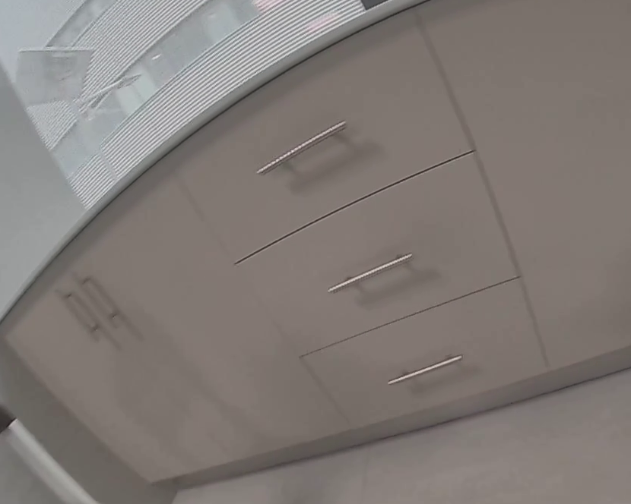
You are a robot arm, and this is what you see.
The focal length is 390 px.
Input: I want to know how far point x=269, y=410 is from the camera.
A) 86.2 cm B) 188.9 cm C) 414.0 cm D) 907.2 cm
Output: A)
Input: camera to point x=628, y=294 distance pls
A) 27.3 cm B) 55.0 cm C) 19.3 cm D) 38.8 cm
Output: B)
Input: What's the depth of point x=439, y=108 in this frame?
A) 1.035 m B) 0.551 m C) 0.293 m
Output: B)
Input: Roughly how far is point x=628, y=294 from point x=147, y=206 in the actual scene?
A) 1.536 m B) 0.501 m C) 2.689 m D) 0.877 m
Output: D)
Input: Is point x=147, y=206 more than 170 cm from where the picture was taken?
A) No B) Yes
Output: A)
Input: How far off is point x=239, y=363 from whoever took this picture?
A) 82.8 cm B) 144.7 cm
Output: A)
